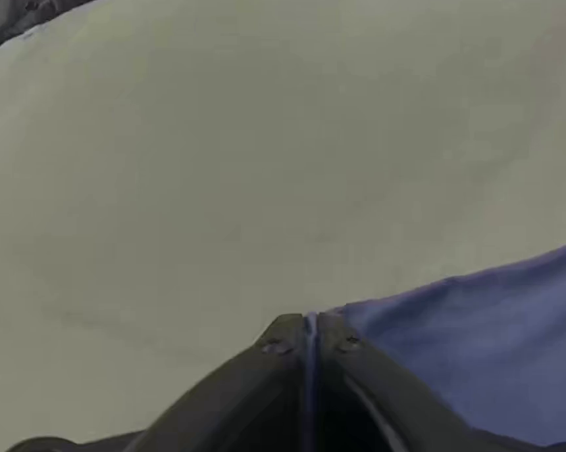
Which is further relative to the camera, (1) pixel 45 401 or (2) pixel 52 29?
(2) pixel 52 29

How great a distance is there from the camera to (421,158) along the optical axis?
21.3 cm

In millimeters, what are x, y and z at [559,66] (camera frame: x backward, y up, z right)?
(-222, 117, 219)

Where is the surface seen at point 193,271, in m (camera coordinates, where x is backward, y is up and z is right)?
(-0.207, -0.026, -0.050)

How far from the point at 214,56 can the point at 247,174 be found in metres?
0.177

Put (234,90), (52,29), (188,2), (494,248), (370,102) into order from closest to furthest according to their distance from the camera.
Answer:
(494,248) → (370,102) → (234,90) → (188,2) → (52,29)

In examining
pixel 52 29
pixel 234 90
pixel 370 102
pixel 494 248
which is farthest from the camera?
pixel 52 29

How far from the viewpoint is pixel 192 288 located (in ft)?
0.661

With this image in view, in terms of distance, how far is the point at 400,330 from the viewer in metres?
0.145

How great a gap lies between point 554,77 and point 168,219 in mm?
296

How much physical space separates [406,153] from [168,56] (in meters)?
0.293

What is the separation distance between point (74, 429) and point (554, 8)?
20.50 inches

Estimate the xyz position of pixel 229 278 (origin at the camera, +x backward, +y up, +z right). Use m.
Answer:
(-0.200, -0.028, -0.029)

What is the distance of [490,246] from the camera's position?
171mm

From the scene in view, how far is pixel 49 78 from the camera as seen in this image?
44.4 cm

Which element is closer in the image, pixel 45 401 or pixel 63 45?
pixel 45 401

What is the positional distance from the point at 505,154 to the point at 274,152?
149 mm

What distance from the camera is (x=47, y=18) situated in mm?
1004

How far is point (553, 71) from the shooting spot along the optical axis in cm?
22.1

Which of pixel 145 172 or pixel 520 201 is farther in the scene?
pixel 145 172

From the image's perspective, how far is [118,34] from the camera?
0.465 m

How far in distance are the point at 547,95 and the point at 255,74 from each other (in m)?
0.240

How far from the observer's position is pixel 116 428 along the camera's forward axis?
16.4cm
